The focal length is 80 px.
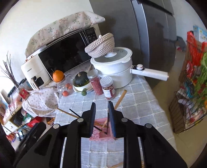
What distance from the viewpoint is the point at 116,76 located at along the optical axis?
392 millimetres

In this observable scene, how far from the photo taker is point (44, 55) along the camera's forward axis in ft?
1.38

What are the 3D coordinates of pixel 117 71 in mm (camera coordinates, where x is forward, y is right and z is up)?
(370, 73, 68)

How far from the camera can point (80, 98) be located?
1.610 ft

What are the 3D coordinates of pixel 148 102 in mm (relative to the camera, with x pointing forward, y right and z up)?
(339, 230, -83)

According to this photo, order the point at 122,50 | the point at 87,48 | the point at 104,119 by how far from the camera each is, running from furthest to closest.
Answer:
the point at 122,50 → the point at 87,48 → the point at 104,119

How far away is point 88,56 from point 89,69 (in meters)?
0.13

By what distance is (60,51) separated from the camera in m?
0.47

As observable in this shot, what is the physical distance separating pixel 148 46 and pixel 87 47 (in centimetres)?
36.6

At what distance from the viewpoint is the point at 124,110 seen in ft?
1.17

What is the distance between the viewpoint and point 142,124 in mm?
276

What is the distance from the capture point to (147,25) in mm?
294

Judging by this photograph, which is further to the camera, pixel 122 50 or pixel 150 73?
pixel 122 50

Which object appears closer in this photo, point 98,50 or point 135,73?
point 98,50

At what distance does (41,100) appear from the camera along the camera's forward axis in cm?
55.6

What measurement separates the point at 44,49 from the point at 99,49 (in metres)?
0.39

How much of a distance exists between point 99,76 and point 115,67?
0.10 m
